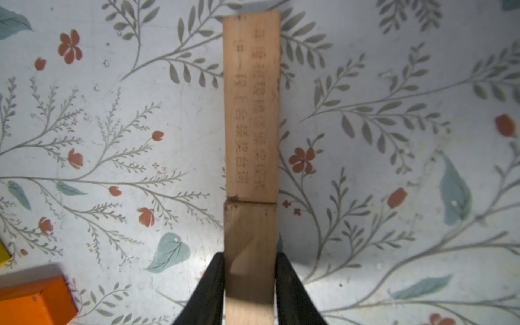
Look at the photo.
Prompt: the orange block at [38, 302] relative to the jaws, all three axes please
Measure in centimetres.
Response: 13.6cm left, 4.0cm down, 0.2cm forward

Prompt: the tan plank at [252, 31] relative to the jaws, all three axes please
Measure in centimetres.
Response: 0.1cm left, 9.8cm up, 2.6cm forward

